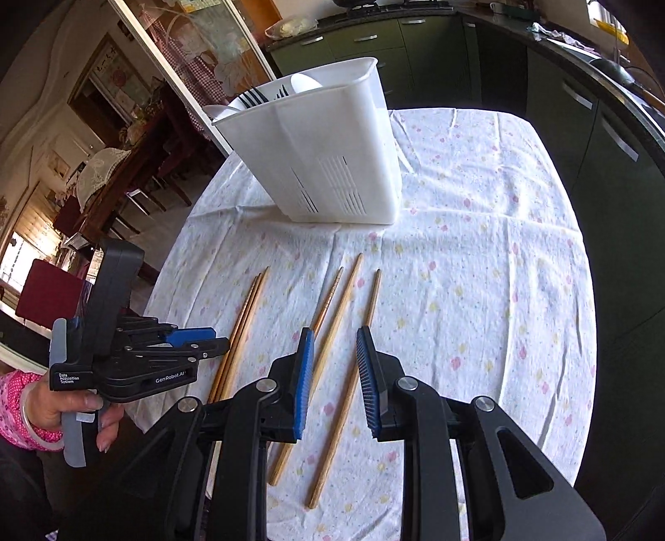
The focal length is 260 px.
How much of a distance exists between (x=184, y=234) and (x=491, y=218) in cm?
46.5

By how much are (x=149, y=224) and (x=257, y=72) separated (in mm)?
1954

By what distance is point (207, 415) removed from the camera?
0.065 m

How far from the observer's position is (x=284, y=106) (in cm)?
15.4

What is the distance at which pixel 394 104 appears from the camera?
5.050 ft

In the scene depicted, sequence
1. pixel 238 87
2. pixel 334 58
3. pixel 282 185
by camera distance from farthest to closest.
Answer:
pixel 334 58, pixel 238 87, pixel 282 185

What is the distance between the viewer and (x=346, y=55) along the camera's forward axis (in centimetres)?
123.2

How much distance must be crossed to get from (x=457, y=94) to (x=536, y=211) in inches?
70.06

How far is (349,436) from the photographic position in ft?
0.592

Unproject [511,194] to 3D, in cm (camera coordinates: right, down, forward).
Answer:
(20.4, -9.0, 22.5)

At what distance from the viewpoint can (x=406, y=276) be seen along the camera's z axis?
0.231 metres

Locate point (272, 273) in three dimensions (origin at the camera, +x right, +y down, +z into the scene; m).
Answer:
(-0.066, -0.002, 0.288)

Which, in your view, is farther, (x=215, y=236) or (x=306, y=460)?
(x=215, y=236)

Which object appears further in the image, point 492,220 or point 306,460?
point 492,220

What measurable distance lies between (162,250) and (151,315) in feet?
6.303

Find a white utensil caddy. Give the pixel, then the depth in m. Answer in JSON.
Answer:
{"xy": [324, 154], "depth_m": 0.193}

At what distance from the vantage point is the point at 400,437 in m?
0.066

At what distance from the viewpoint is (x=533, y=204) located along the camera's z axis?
0.211m
